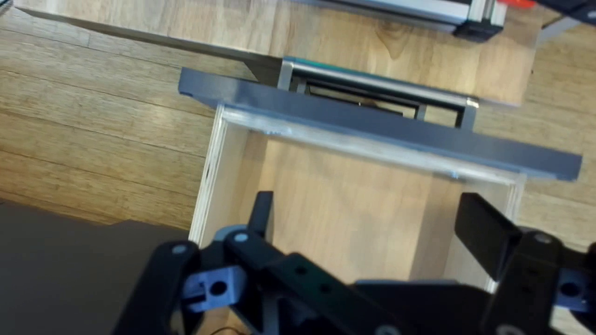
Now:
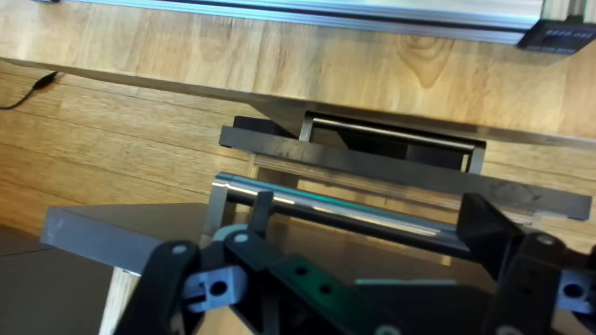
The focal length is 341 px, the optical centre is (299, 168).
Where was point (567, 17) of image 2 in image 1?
[482, 20]
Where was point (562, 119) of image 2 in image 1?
[474, 85]
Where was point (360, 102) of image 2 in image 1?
[349, 66]
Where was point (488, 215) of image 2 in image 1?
on the gripper
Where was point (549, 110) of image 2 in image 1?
[468, 78]
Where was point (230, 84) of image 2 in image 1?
[250, 48]
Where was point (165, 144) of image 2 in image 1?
[123, 98]
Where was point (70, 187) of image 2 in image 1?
[15, 141]
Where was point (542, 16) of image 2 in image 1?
[468, 18]
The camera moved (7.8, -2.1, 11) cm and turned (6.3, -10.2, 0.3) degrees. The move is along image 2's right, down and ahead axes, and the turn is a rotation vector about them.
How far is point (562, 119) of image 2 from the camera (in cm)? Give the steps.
Same point in image 1: (474, 85)
Lens distortion: small
With the camera's turn undone = (474, 85) rotated by (-6.3, 10.2, -0.3) degrees = (554, 115)
Disparity in x = 554 − 562 = -8 px, too small to triangulate
Estimated depth ≈ 24.7 cm
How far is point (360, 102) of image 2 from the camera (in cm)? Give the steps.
Same point in image 1: (349, 66)
Lens distortion: small
With the camera's turn undone = (349, 66) rotated by (-6.3, 10.2, -0.3) degrees = (411, 102)
Disparity in x = 411 − 360 = 51 px
Pixels from centre = 411 − 299 = 112 px
Depth = (focal length × move right − pixels from centre × move ahead) ÷ disparity = (341 × 7.8 − 112 × 11) ÷ 51 = (2659.8 − 1232) ÷ 51 = 1427.8 ÷ 51 = 28.0 cm
